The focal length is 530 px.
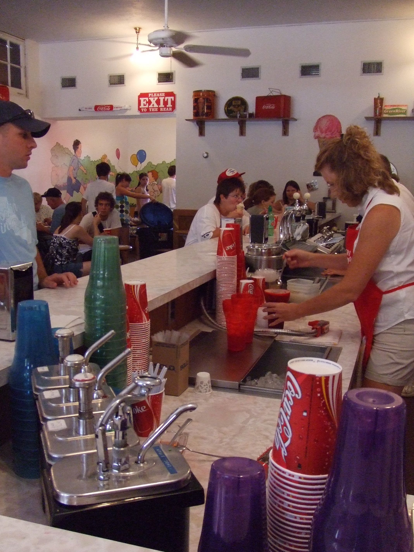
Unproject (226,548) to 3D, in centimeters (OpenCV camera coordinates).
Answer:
(2, 34, 65)

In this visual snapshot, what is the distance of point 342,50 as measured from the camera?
25.1ft

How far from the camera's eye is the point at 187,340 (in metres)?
1.75

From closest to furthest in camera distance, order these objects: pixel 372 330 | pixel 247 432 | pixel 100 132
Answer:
pixel 247 432, pixel 372 330, pixel 100 132

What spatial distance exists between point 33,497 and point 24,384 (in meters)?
0.24

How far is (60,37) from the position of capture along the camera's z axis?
8.95 m

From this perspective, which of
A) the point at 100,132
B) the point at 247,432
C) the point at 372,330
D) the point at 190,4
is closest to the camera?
the point at 247,432

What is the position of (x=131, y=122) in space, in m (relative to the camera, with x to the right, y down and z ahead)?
(-1.99, -4.04, 13.88)

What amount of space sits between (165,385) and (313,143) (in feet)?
22.6

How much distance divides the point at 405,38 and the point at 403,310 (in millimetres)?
6587

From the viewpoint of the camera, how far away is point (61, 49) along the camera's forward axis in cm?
924

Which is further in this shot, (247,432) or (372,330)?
(372,330)

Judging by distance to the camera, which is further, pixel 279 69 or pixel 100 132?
pixel 100 132

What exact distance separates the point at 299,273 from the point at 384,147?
187 inches

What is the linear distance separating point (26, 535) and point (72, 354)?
41 cm

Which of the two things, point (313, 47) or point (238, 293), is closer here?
point (238, 293)

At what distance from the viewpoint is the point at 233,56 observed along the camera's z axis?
8.13m

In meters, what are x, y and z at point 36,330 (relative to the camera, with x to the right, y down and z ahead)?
(-0.39, 0.12, 1.20)

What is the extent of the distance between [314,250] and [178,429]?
9.96 ft

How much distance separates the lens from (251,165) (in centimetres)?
831

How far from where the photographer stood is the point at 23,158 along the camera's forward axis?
8.46 feet

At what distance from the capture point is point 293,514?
712 mm

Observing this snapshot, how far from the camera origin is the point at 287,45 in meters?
7.89
